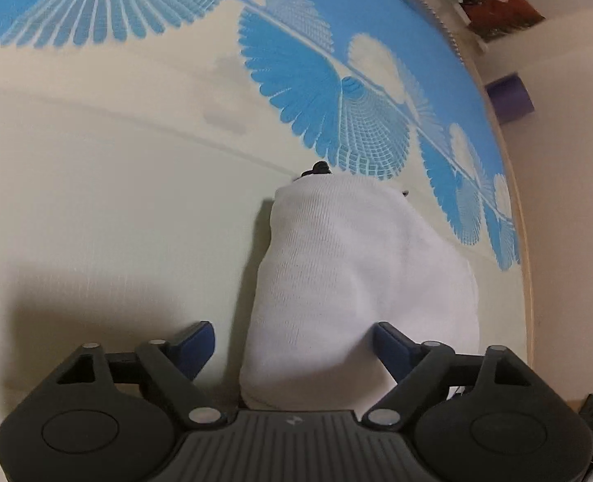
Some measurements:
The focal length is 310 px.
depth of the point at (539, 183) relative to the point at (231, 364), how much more 82.3cm
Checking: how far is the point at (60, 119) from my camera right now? 12.9cm
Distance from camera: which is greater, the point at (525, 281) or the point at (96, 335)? The point at (525, 281)
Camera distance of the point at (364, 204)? 17.4cm
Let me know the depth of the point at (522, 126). 106.9cm
